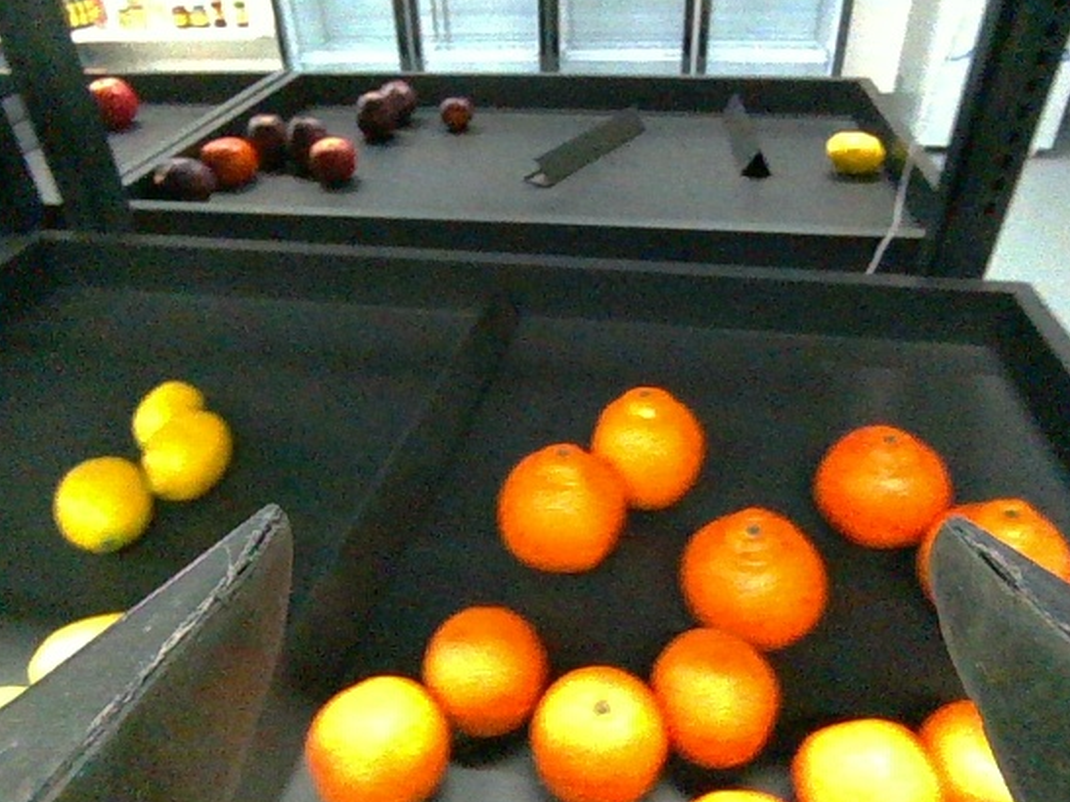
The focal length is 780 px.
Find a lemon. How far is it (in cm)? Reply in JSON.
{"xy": [104, 503], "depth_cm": 61.8}
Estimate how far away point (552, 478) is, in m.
0.577
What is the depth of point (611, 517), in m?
0.582
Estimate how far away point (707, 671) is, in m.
0.455
